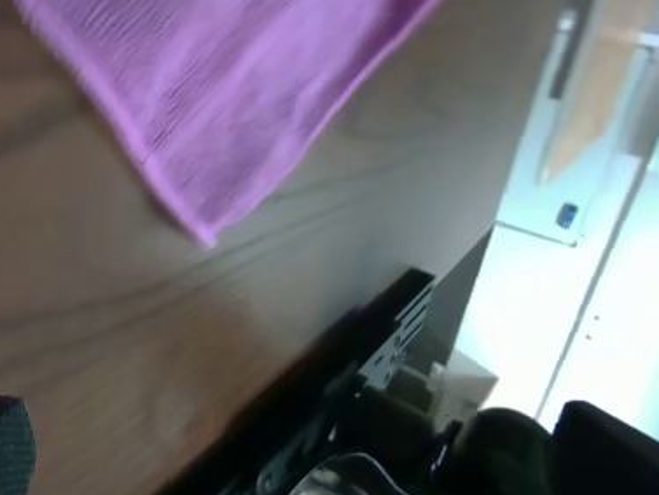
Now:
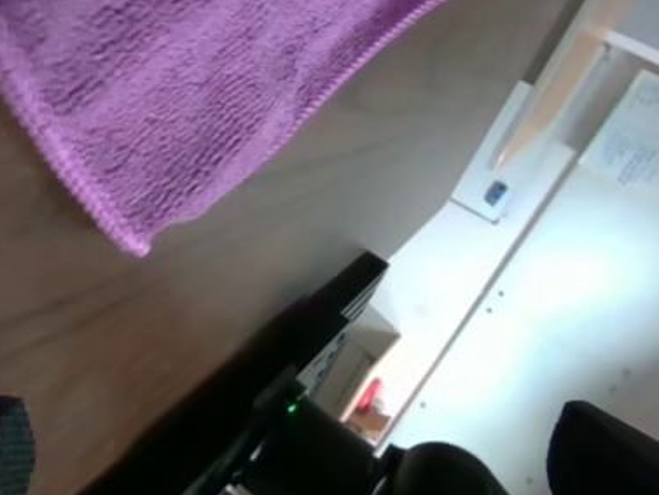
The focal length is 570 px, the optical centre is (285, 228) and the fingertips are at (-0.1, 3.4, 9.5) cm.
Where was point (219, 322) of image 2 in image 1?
[282, 320]
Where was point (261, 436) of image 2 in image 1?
[334, 419]
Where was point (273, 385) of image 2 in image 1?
[339, 377]
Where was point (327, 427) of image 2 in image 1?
[392, 409]
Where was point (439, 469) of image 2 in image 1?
[495, 423]
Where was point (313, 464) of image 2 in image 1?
[384, 440]
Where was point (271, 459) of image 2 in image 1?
[346, 437]
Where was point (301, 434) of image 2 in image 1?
[370, 418]
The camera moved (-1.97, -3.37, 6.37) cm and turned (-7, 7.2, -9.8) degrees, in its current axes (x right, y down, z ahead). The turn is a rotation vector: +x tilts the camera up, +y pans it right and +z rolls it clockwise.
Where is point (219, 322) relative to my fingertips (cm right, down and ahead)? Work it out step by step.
In image 1: (282, 320)
Lens distortion: small
With the camera's turn undone = (282, 320) rotated by (7, -7.2, 9.8) degrees = (201, 242)
Disparity in y = 242 - 322 = -80 px
Pixels from centre = 242 - 228 = 14 px
Depth = (focal length * move down - pixels from centre * move ahead) / disparity = (570 * (-3.37) - 14 * 6.37) / (-80) = (-1920.9 - 89.18) / (-80) = -2010.08 / (-80) = 25.1 cm
Right of the camera = (x - centre x) * depth / focal length = (219 - 285) * 25.1 / 570 = -2.9 cm
Down from the camera = (y - centre y) * depth / focal length = (322 - 228) * 25.1 / 570 = 4.1 cm
From the fingertips = (right, down, depth) - fingertips = (-2.9, 4.1, 25.1) - (-0.1, 3.4, 9.5) = (-2.8, 0.7, 15.6) cm
Would the fingertips close on that exact spot? no
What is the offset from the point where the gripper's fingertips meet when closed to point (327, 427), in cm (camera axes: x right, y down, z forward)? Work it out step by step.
In image 1: (392, 409)
Lens distortion: small
With the camera's turn undone = (392, 409) rotated by (7, -7.2, 9.8) degrees = (292, 342)
Disparity in y = 342 - 427 = -85 px
Pixels from centre = 342 - 228 = 114 px
Depth = (focal length * move down - pixels from centre * move ahead) / disparity = (570 * (-3.37) - 114 * 6.37) / (-85) = (-1920.9 - 726.18) / (-85) = -2647.08 / (-85) = 31.1 cm
Right of the camera = (x - centre x) * depth / focal length = (327 - 285) * 31.1 / 570 = 2.3 cm
Down from the camera = (y - centre y) * depth / focal length = (427 - 228) * 31.1 / 570 = 10.9 cm
From the fingertips = (right, down, depth) - fingertips = (2.3, 10.9, 31.1) - (-0.1, 3.4, 9.5) = (2.4, 7.5, 21.6) cm
Would the fingertips close on that exact spot? no
